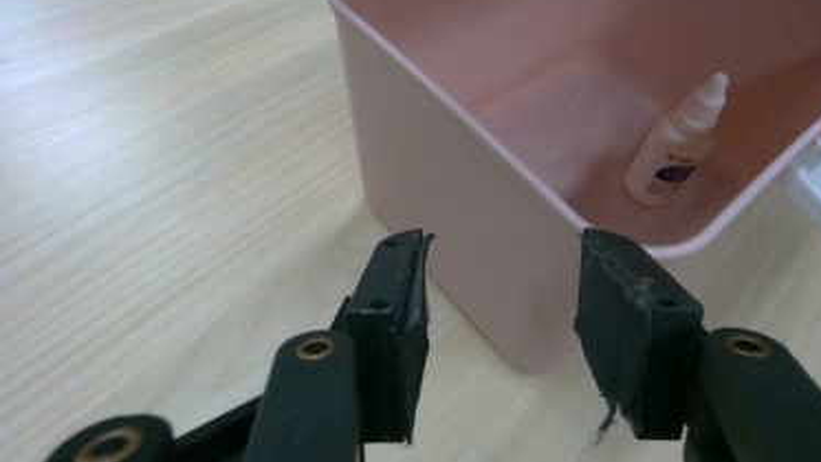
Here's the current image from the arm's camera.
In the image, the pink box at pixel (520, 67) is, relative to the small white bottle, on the left.
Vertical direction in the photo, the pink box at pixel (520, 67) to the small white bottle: down.
